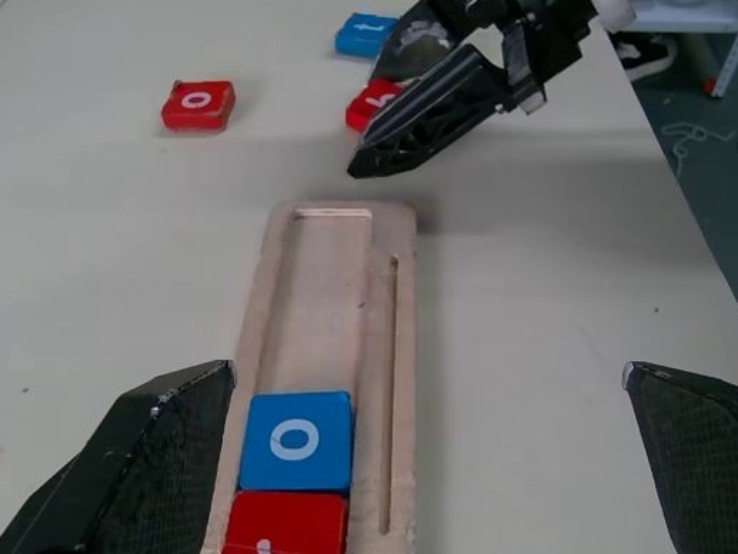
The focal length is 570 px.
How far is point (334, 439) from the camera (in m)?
0.16
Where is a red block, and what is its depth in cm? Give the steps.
Position in the image: (197, 104)
Edge pixels: (164, 106), (233, 106)
Size in the image = 233 - 164 = 69 px
Physical size ≈ 3.2 cm
Depth = focal length · physical size / size in the image = 570 · 3.2 / 69 = 26.4 cm
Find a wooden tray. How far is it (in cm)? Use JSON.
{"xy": [330, 307], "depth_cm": 19.6}
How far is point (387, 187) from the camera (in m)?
0.23
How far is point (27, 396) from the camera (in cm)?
17.8
